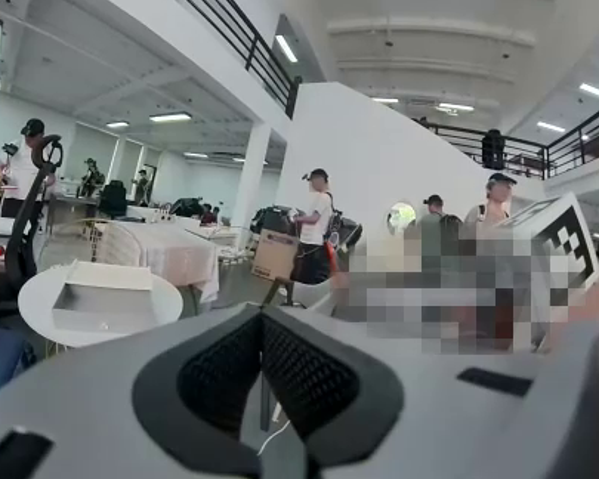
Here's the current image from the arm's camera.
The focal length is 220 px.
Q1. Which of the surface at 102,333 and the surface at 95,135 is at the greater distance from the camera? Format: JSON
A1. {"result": "surface at 95,135"}

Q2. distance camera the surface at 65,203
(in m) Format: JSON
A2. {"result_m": 2.47}

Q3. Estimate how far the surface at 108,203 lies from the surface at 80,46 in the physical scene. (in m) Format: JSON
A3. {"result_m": 3.36}

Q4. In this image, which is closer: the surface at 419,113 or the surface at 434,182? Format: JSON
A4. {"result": "surface at 434,182"}

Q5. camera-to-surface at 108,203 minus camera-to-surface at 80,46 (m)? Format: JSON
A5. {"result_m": 2.51}

